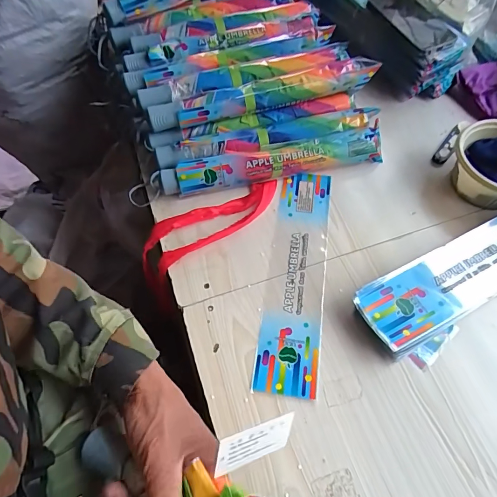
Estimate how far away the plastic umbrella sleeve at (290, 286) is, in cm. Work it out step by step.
Edge pixels: (300, 174), (283, 395)
Actual span ≈ 30.7 cm
Span in pixels = √((300 − 283)² + (395 − 174)²) = 222 px
Focal length ≈ 360 px
Distance = focal length × actual span / span in pixels = 360 × 30.7 / 222 = 49.8 cm
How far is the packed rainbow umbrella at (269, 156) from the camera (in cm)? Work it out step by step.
Edge pixels: (161, 189), (380, 140)
Actual span ≈ 34.7 cm
Span in pixels = √((380 − 161)² + (189 − 140)²) = 224 px
Distance = focal length × actual span / span in pixels = 360 × 34.7 / 224 = 55.8 cm
